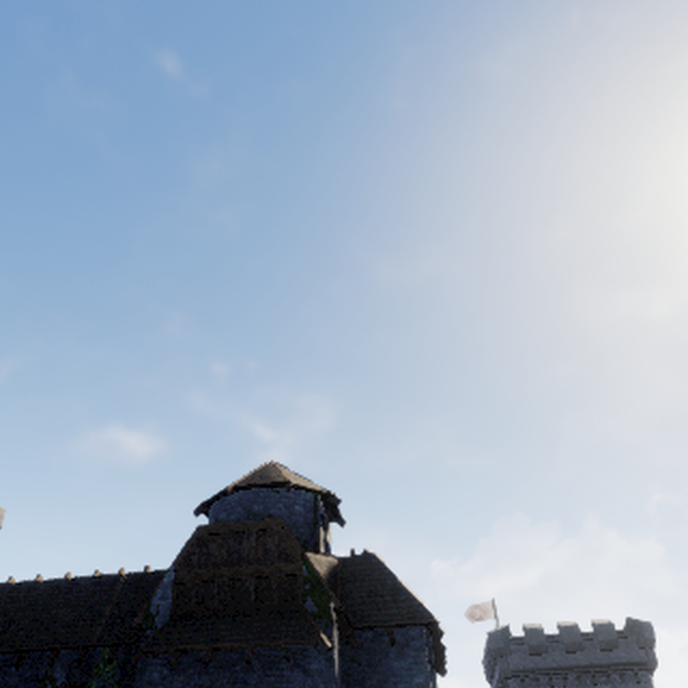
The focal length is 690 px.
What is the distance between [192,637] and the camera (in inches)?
858

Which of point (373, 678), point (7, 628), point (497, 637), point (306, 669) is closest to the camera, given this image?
point (306, 669)

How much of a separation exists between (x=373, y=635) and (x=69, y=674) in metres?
11.2

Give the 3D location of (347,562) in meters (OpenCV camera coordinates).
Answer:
(-0.05, 8.81, 27.53)

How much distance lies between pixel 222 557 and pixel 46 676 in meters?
8.30

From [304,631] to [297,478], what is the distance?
30.6 ft

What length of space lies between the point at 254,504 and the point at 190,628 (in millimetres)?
6731

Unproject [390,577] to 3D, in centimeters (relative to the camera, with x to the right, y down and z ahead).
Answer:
(157, 900, 2646)

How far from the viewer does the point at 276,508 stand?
2810cm

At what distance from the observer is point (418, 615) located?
24.5 meters

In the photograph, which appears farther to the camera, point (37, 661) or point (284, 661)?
point (37, 661)

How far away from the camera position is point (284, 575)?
23108mm

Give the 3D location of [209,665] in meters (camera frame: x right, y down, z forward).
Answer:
(-4.39, 10.31, 21.77)

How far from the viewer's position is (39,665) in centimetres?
2522

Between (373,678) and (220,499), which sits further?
(220,499)

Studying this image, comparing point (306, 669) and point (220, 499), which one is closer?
point (306, 669)

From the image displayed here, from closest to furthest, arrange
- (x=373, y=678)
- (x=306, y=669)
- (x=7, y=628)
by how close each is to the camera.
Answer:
1. (x=306, y=669)
2. (x=373, y=678)
3. (x=7, y=628)

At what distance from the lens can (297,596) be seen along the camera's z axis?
22.7m

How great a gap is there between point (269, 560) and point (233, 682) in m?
3.92

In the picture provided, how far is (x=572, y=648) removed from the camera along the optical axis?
52.5 m

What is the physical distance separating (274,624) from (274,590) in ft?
4.13

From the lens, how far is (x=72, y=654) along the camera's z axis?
25312 millimetres

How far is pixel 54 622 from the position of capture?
26.3 metres
